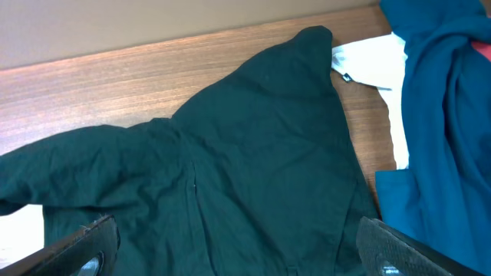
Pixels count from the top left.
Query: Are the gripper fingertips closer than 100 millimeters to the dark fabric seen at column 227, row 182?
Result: No
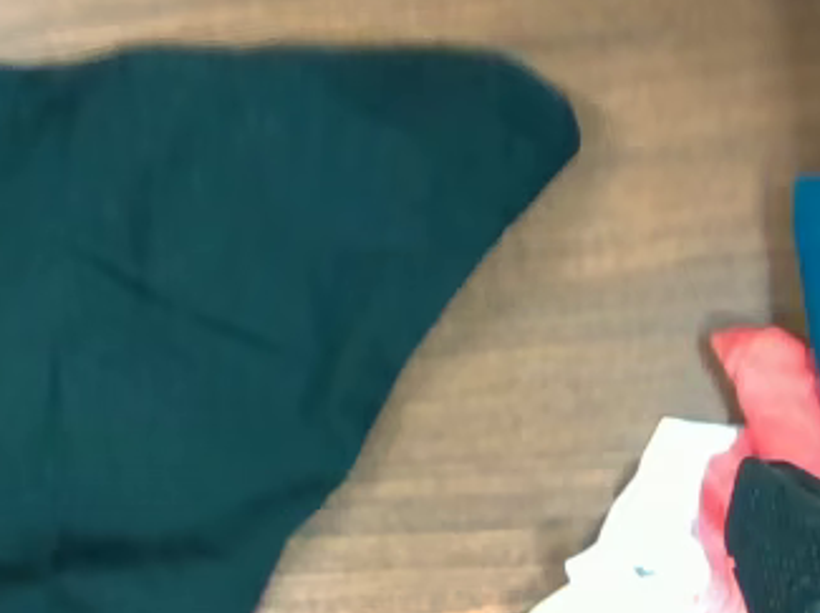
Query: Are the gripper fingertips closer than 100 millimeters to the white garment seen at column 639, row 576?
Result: No
